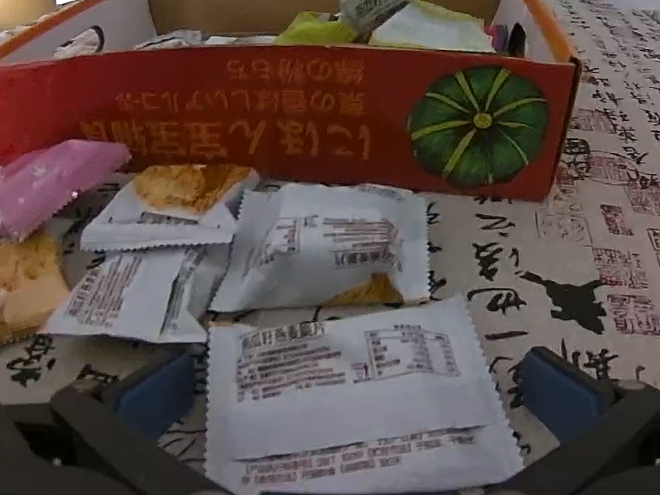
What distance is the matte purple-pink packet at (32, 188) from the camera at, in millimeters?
about 183 millimeters

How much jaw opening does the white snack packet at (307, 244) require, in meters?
about 0.044 meters

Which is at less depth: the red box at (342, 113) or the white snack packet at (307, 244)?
the white snack packet

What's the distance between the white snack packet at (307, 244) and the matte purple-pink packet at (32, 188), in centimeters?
about 12.3 centimeters

